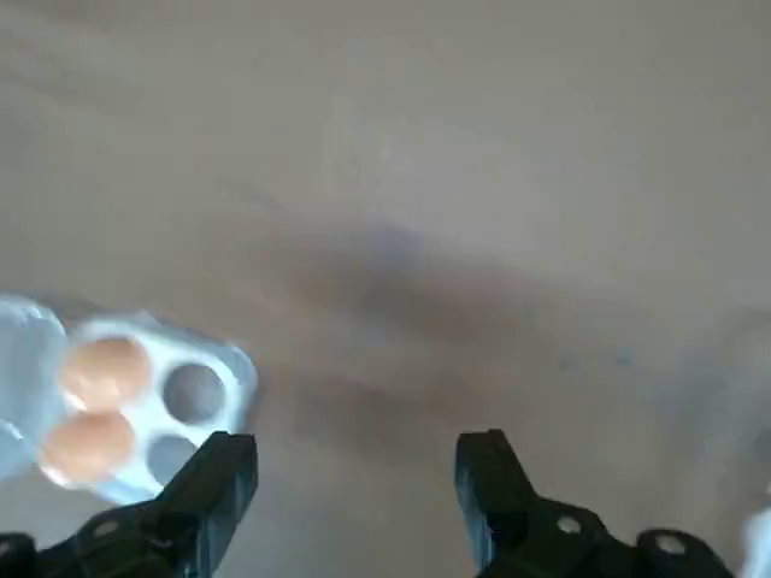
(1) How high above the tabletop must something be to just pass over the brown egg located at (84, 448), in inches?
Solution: 2.4 inches.
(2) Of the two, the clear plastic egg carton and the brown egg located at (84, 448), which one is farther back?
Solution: The clear plastic egg carton.
